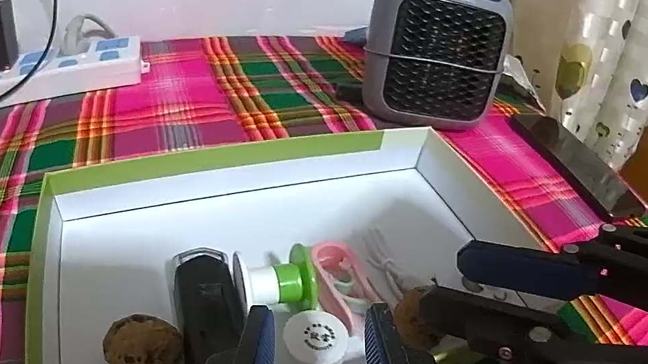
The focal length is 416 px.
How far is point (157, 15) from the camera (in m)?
0.424
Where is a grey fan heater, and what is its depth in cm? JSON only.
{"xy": [437, 50], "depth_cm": 30.1}
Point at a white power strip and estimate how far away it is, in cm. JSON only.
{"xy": [39, 82], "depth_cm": 30.5}
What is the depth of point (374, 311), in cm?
11.4
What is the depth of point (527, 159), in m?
0.345
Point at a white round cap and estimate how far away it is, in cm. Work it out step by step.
Location: (318, 341)
Edges: (288, 317), (344, 359)
Size in the image = √((344 - 288)² + (359 - 317)²) = 70 px
Real size ≈ 2.8 cm
Depth = focal length · real size / size in the image = 416 · 2.8 / 70 = 16.6 cm
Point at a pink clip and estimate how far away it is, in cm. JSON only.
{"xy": [338, 279], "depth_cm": 19.1}
